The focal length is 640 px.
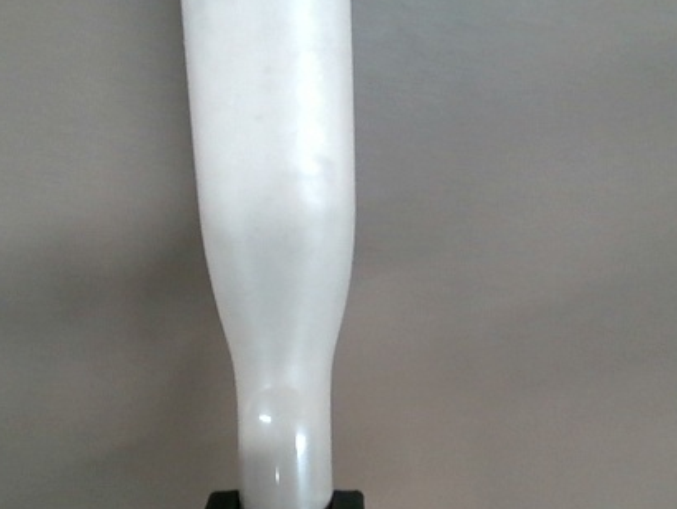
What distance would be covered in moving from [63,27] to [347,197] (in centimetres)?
11.8

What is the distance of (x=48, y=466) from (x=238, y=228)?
14.7cm

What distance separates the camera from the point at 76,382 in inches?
8.90

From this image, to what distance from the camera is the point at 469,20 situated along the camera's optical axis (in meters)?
0.219

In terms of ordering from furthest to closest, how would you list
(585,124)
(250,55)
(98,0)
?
(585,124) > (98,0) > (250,55)

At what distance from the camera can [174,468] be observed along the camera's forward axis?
237 millimetres

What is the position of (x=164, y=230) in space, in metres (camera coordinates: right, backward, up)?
(-0.060, -0.220, 0.008)

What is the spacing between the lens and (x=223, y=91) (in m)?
0.144

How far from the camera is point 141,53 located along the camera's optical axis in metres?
0.209

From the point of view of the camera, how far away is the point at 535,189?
23.2 centimetres

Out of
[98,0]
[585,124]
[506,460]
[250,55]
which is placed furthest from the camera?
[506,460]

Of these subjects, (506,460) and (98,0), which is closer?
(98,0)

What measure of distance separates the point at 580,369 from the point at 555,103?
10.3 cm

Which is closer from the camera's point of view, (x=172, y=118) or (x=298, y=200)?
(x=298, y=200)

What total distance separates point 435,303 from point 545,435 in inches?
2.96

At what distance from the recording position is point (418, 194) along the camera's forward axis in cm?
22.6

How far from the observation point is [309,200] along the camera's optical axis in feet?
0.475

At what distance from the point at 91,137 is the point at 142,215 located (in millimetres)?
30

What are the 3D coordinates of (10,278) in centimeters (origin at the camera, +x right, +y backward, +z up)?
(-11.3, -21.6, -0.8)

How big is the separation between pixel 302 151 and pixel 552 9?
5.02 inches

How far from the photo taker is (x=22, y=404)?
22.4cm

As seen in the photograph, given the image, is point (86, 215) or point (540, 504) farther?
point (540, 504)

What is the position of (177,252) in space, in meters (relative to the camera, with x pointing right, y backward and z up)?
(-0.056, -0.222, 0.001)
